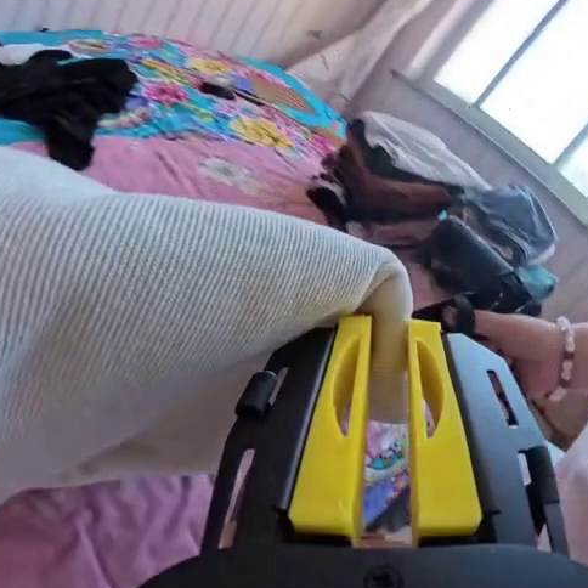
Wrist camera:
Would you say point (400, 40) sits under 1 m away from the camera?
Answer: no
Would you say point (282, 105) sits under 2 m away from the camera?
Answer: yes
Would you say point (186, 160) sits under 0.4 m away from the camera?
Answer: no
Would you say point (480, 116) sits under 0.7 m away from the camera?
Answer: no
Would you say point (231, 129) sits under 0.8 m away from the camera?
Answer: no
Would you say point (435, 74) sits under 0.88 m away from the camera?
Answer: no
